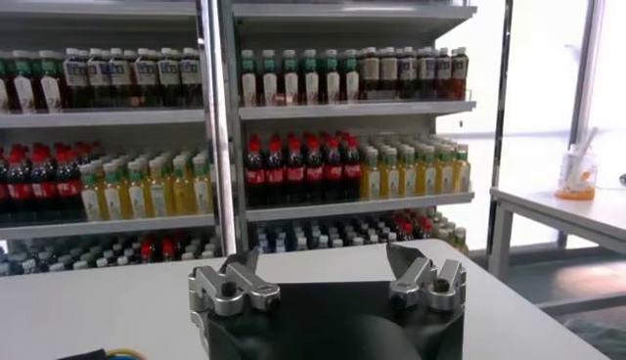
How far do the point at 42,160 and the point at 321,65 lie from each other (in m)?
0.983

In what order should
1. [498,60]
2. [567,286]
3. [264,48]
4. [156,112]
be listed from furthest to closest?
[567,286], [498,60], [264,48], [156,112]

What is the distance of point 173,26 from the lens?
119.3 cm

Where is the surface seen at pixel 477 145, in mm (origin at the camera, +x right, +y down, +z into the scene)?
(910, -217, 1826)

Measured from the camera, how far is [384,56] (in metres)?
1.175

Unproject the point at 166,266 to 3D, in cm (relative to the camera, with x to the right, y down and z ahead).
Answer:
(-27.8, 15.4, 59.7)

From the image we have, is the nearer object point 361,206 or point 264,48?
point 361,206

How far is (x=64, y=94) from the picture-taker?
1041 millimetres

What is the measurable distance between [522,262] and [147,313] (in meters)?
2.410

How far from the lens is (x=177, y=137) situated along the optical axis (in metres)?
1.375

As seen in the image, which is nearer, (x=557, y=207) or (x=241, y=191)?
(x=557, y=207)

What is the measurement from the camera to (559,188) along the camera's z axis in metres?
0.993

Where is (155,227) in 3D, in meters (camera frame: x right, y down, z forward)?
(-0.555, 0.150, 1.105)

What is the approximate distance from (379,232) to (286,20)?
878 mm

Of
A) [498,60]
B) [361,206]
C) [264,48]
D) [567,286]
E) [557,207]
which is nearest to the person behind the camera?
[557,207]

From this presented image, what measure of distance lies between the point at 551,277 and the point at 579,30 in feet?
4.838

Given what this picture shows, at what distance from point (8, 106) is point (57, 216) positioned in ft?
1.231

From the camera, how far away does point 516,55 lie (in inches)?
71.48

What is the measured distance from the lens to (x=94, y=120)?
1.034 meters

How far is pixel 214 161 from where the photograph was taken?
99.4 centimetres

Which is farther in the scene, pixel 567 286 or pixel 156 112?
pixel 567 286

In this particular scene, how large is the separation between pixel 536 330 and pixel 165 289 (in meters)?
0.535

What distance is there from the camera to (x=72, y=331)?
1.401 feet
